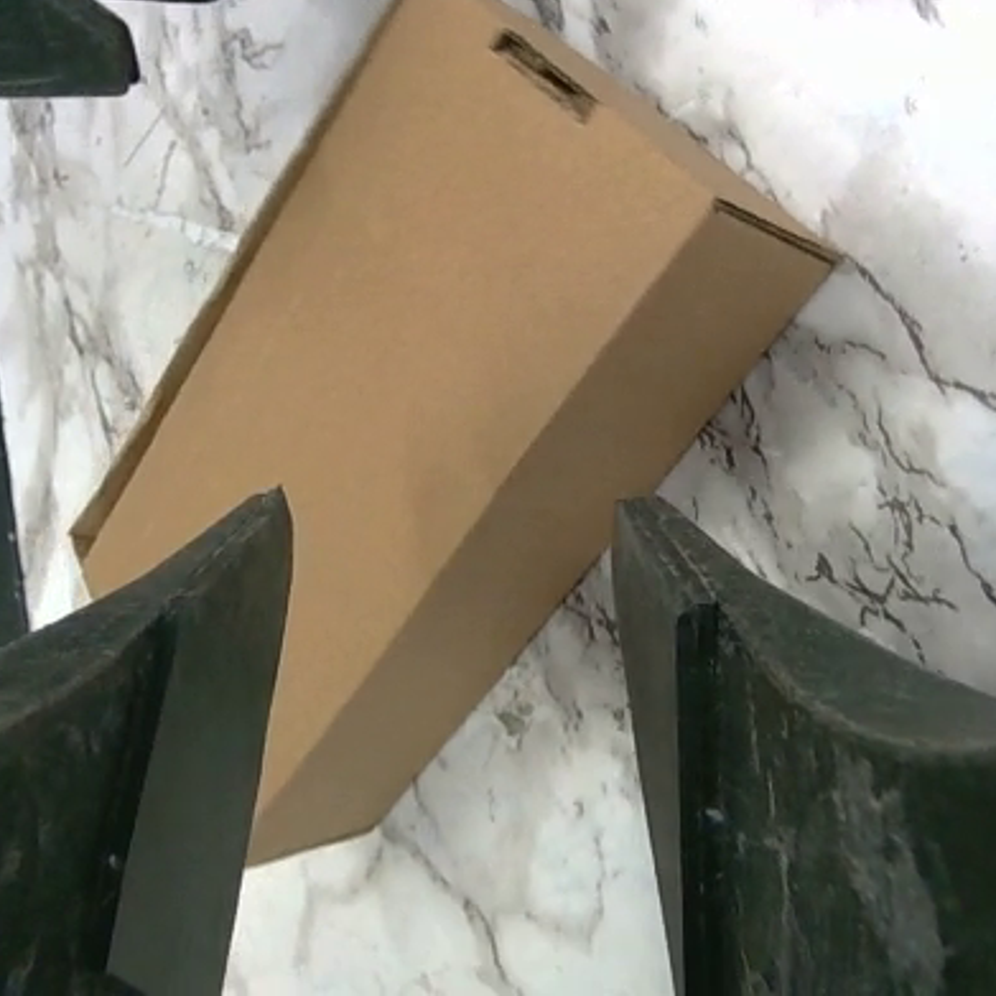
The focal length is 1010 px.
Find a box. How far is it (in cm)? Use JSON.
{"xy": [500, 289], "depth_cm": 18.0}
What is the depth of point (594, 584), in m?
0.223
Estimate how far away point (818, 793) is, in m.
0.061
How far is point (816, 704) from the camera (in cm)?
7.2
